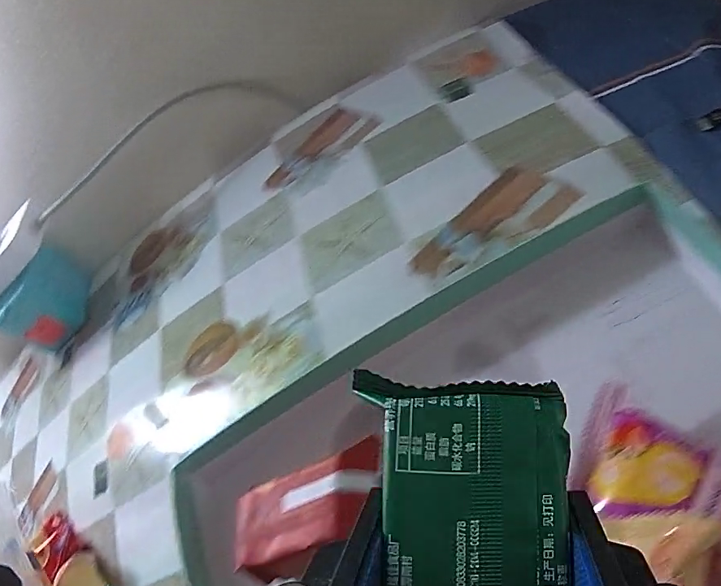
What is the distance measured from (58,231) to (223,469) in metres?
0.347

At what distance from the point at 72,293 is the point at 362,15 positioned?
1.222ft

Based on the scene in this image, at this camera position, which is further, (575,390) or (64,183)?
(64,183)

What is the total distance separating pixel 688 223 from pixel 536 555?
180 mm

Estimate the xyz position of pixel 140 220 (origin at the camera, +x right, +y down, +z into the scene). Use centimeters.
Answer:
(-22.6, -7.9, 47.3)

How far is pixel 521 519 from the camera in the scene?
0.087 metres

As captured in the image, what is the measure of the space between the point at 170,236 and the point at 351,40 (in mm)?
236

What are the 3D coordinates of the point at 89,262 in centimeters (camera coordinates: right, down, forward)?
(-29.7, -4.2, 48.6)

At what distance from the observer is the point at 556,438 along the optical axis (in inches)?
3.71

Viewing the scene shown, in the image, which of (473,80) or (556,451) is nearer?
(556,451)

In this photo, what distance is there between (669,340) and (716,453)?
0.245 feet

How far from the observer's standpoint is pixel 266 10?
373 mm

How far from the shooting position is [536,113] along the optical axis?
1.018 feet

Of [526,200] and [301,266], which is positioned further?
[301,266]

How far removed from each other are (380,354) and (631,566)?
17.6 centimetres

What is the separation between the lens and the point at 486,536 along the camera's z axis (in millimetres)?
86

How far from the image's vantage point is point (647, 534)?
4.71 inches

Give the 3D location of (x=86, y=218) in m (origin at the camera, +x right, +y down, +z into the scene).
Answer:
(-0.281, -0.084, 0.452)

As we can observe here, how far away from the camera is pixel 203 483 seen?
0.256 metres

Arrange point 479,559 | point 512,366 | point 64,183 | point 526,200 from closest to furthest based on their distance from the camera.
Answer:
1. point 479,559
2. point 512,366
3. point 526,200
4. point 64,183

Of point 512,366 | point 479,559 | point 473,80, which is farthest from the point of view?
point 473,80

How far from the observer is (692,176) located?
23.3 centimetres

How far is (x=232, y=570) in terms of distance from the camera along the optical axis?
229mm
